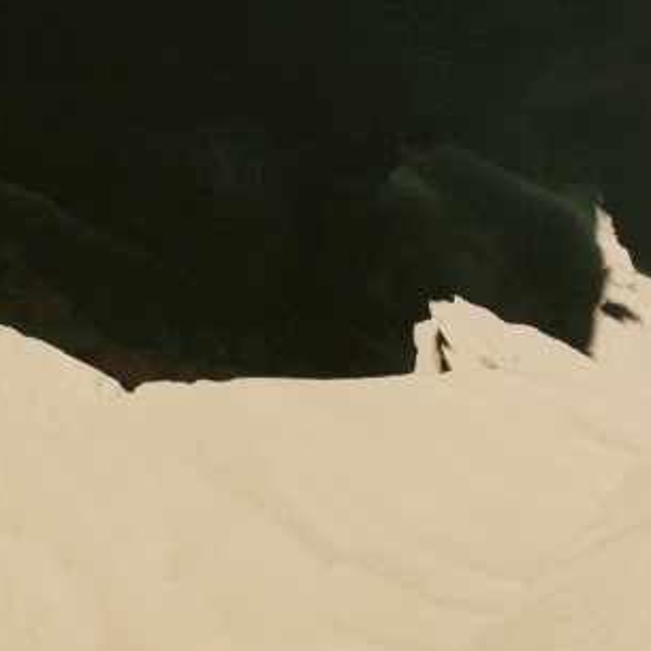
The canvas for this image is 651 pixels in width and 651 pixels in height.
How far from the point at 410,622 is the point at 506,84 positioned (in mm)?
34922

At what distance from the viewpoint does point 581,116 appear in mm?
41100

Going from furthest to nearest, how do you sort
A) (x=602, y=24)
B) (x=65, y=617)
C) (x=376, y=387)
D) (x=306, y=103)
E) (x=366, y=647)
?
(x=602, y=24)
(x=306, y=103)
(x=376, y=387)
(x=65, y=617)
(x=366, y=647)

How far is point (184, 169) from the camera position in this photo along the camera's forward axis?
24616 millimetres

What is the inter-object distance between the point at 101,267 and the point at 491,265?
17.2 meters

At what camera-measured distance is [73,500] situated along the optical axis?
270 inches

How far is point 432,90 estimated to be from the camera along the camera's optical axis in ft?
106

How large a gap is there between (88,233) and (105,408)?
63.7 feet

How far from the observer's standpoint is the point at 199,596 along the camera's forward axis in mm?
5426

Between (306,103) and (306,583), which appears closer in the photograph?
(306,583)

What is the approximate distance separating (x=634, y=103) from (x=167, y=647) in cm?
4331

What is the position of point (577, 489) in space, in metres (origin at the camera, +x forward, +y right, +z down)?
(6.69, 2.15, 1.45)

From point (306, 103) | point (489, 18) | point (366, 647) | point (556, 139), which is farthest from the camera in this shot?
point (556, 139)

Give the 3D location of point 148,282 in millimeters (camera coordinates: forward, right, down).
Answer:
(28358, -7710, -1839)

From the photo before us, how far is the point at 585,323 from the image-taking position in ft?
116

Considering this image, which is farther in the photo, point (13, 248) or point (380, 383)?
point (13, 248)

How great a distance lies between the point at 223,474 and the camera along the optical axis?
7.08m

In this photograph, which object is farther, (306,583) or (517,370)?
(517,370)

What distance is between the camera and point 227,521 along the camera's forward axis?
6.41m

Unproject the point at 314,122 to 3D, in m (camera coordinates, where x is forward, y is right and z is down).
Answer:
(29.20, -0.66, -8.65)

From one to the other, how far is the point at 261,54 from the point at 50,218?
10.8 m

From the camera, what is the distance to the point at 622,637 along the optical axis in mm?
3287

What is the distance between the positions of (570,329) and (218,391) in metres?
28.3
